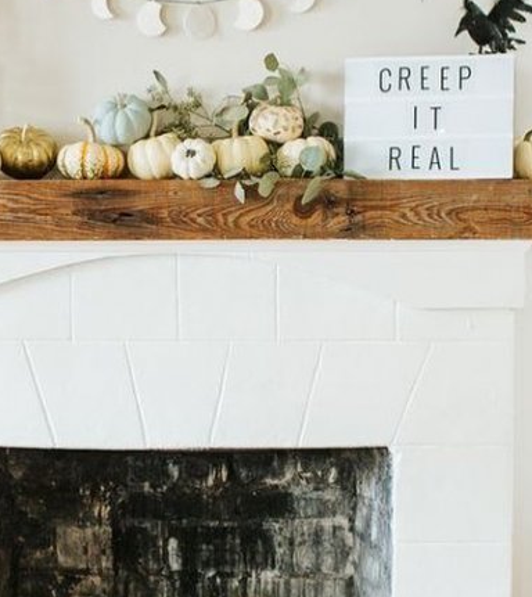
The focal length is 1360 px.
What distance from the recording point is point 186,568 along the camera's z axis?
9.57 ft

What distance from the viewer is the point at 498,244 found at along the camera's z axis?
2.63 metres

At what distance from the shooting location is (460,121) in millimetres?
2586

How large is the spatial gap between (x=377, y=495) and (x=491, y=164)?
718mm

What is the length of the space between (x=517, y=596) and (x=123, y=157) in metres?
1.21

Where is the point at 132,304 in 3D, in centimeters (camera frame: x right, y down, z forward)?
(-26, 1, 264)

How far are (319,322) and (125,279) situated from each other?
1.27ft

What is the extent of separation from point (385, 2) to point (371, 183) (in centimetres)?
40

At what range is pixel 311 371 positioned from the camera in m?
2.67

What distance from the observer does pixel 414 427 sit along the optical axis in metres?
2.70

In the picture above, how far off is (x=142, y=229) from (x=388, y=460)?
0.69 meters

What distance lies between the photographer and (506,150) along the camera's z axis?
8.51 ft

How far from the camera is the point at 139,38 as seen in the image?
8.84 ft

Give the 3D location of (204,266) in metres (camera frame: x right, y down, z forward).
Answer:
(-0.12, -0.06, 2.64)

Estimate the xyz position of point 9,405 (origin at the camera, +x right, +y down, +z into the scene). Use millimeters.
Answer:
(-505, 210, 2656)

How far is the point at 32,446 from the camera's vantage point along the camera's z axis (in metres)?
2.67

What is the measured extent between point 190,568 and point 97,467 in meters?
0.30

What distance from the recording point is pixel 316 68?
2.72 m
